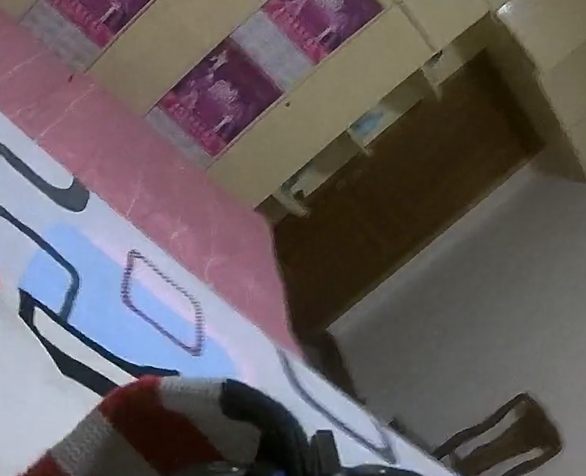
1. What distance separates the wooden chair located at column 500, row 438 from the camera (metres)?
2.50
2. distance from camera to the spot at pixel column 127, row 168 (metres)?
1.50
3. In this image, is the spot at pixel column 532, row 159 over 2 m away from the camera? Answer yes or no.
Yes
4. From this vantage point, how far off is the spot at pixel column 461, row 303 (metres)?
3.33
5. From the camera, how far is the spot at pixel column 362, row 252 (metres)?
3.66
